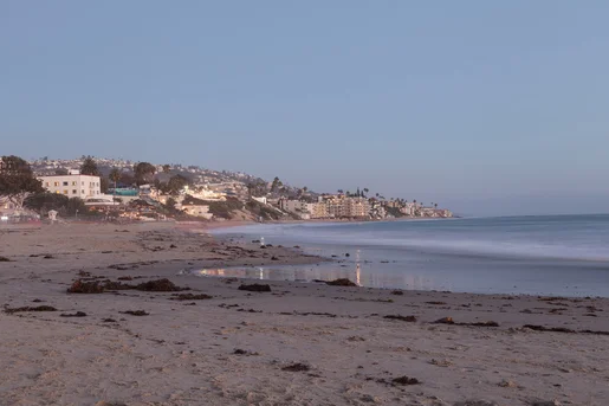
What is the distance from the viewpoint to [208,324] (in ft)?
30.2

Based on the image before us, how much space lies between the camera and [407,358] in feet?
23.0

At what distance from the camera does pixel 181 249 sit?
32.2 meters

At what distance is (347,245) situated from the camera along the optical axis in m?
46.5

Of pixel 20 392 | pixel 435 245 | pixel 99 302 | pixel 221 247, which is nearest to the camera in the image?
pixel 20 392

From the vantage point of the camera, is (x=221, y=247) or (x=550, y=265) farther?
(x=221, y=247)

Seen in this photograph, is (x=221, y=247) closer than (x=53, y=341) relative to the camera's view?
No

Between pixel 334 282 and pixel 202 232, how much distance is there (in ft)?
174

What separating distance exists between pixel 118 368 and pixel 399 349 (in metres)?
3.42

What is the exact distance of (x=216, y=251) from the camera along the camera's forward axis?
31378 mm

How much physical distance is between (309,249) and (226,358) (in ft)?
109

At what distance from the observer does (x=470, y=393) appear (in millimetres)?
5532

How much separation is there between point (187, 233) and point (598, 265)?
136 ft

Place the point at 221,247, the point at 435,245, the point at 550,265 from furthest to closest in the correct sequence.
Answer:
the point at 435,245
the point at 221,247
the point at 550,265

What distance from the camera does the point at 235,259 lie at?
1049 inches

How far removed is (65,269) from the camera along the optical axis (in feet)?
65.9

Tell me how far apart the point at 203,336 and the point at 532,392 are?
14.3ft

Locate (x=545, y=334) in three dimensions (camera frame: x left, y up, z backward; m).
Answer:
(-3.64, -1.98, -9.04)

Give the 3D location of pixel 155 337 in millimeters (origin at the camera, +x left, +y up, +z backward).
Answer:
(2007, -1817, -7914)

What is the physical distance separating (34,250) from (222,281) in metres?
15.4

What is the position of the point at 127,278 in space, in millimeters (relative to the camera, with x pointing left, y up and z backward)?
(5146, -2199, -17012)

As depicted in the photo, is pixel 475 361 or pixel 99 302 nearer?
pixel 475 361

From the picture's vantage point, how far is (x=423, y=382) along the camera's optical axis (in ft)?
19.3
